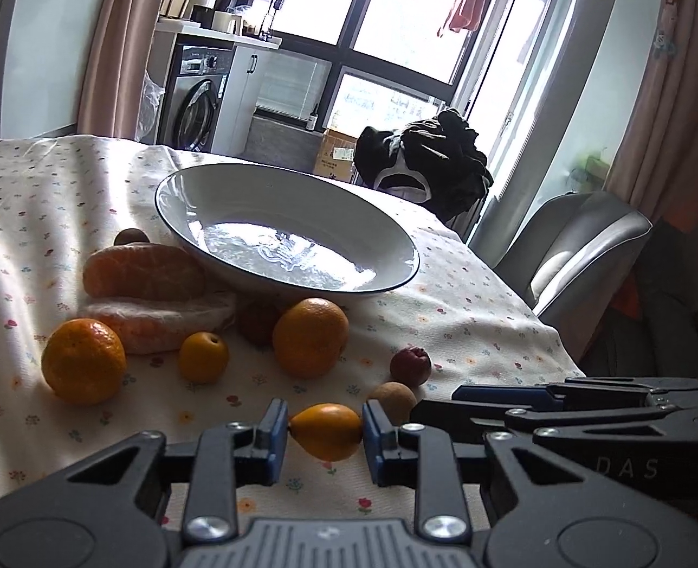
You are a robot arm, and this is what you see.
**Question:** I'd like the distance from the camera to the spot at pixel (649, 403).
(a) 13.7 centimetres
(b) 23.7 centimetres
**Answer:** (a) 13.7 centimetres

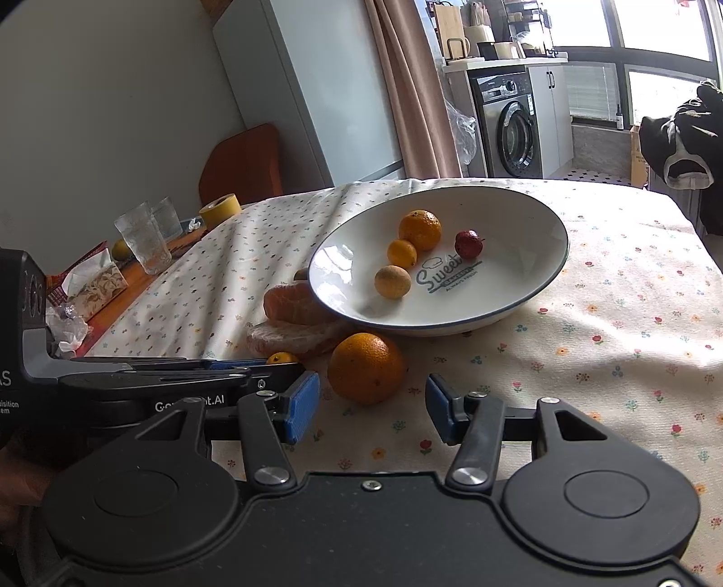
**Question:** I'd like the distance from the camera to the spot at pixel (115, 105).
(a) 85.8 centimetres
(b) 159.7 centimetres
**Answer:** (a) 85.8 centimetres

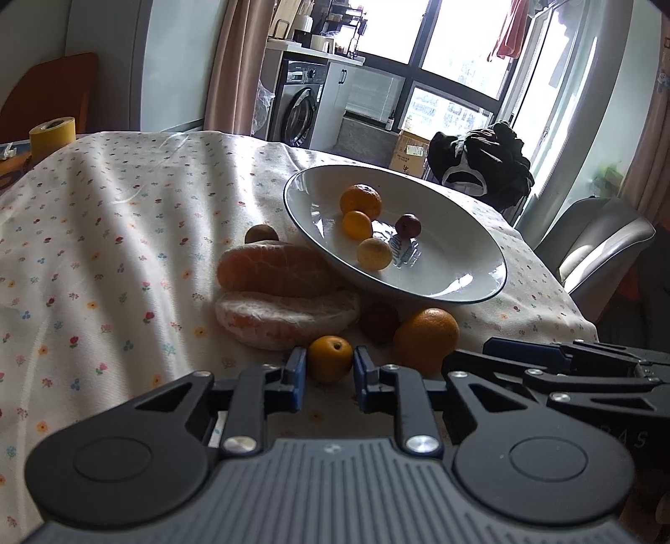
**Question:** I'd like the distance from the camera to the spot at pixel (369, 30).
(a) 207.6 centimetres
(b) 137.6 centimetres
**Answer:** (a) 207.6 centimetres

